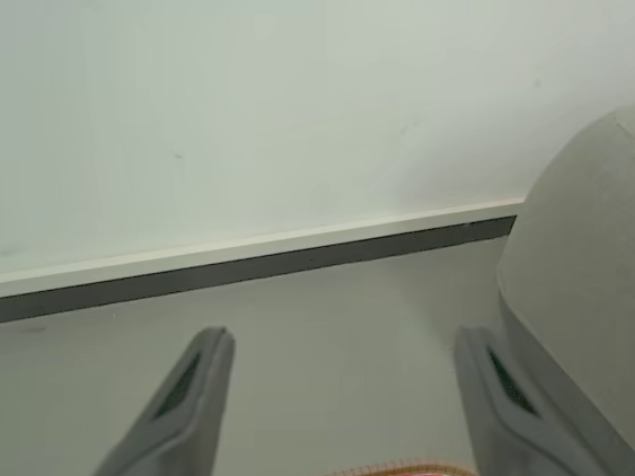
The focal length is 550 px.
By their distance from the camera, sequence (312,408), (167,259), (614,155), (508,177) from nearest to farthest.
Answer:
(614,155) < (312,408) < (167,259) < (508,177)

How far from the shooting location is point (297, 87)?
647mm

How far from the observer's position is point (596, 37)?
0.757m

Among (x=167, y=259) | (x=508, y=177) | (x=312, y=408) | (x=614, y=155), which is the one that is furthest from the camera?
(x=508, y=177)

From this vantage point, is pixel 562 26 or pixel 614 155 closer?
pixel 614 155

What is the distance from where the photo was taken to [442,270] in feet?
2.747

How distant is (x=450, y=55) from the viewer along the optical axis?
2.276 feet

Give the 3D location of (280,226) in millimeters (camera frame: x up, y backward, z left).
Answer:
(15, -749, 49)

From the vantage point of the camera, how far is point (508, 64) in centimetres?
73.2

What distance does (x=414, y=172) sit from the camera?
780mm

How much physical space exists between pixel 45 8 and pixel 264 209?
321 mm

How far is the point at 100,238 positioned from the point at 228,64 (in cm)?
25.4

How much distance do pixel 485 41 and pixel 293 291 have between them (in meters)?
0.404

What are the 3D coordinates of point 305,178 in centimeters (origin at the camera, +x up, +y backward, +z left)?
(7.5, -72.1, 1.4)

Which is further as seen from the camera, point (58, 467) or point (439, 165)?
point (439, 165)

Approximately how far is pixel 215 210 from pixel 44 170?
19.7 centimetres

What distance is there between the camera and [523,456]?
0.237 ft

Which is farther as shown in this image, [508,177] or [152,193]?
[508,177]

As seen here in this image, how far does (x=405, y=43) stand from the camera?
664 mm

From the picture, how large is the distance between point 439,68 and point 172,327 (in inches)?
18.30

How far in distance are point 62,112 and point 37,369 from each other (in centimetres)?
29.1

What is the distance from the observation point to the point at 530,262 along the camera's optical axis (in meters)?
0.579

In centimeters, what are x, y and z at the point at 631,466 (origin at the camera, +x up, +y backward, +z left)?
(-21.2, -48.0, -29.3)
